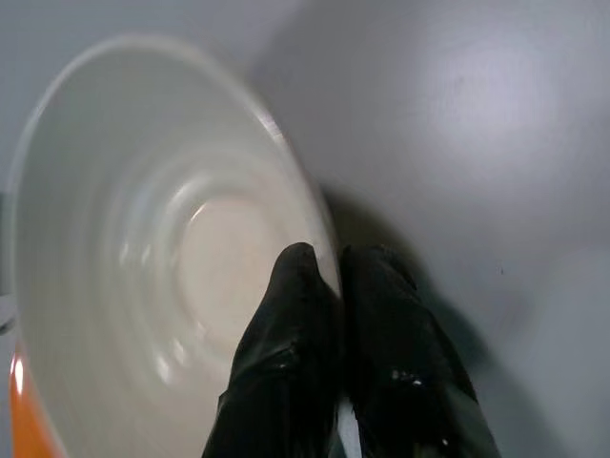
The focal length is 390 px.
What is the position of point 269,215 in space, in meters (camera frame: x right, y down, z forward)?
(-0.013, -0.004, 0.130)

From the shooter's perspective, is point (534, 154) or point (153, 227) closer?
point (534, 154)

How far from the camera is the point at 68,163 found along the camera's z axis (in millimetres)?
148

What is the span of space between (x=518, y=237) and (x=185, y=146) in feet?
0.365

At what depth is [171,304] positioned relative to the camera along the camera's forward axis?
16.7cm

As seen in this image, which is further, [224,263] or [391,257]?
[224,263]

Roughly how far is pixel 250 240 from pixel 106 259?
0.240 feet

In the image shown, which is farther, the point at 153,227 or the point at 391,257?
the point at 153,227

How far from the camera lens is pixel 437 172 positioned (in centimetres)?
10.9

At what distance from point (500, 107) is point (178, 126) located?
0.335 ft

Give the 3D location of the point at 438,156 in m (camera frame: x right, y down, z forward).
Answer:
(0.037, -0.019, 0.109)

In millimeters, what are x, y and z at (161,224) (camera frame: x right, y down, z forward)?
(-60, -1, 161)

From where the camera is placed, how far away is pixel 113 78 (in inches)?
4.86

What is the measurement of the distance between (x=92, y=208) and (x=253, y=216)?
0.243 feet

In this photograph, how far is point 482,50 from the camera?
0.101 meters

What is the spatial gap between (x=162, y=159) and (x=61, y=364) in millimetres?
95

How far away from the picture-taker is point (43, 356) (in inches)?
6.15

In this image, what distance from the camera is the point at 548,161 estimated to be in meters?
0.093

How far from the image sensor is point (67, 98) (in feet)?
0.427

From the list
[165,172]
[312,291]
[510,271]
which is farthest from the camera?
[165,172]

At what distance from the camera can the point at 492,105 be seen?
0.330ft

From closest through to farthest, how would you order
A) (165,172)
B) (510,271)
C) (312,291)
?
(312,291) < (510,271) < (165,172)

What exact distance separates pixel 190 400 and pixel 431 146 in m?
0.142
